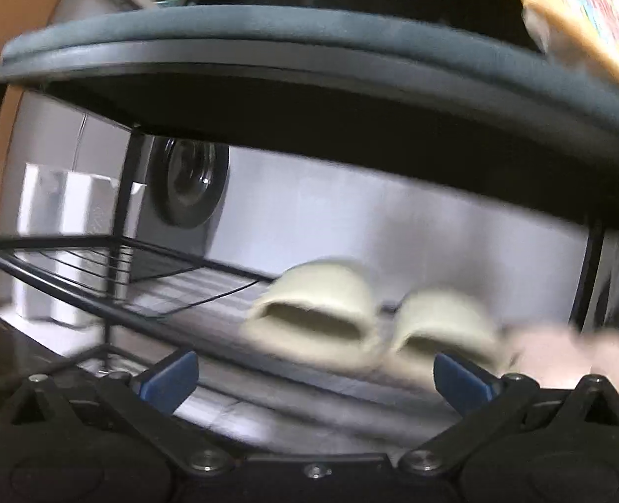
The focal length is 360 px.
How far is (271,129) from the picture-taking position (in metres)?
0.395

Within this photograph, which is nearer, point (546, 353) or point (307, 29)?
point (307, 29)

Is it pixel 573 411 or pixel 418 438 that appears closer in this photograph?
pixel 573 411

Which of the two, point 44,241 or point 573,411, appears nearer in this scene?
point 573,411

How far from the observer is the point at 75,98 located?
34.7 centimetres

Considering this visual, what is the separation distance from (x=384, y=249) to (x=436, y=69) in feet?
4.681

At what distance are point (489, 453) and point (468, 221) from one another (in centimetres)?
162.2

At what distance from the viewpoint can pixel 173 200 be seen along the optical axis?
4.240 feet

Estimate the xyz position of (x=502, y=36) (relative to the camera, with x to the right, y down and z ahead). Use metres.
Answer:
(1.020, -1.160, 1.531)

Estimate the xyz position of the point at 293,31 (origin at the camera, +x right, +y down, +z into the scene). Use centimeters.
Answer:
(-1.0, -13.5, 19.8)

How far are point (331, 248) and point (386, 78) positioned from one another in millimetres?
1438

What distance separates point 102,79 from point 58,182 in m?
0.484

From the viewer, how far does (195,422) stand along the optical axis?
20.55 inches

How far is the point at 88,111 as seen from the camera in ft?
1.324

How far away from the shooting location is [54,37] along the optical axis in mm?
235

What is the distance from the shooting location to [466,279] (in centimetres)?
152.3

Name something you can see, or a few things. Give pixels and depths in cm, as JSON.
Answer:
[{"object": "blurred pink shoe", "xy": [612, 368], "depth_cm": 22.9}]

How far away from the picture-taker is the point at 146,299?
1.073 meters
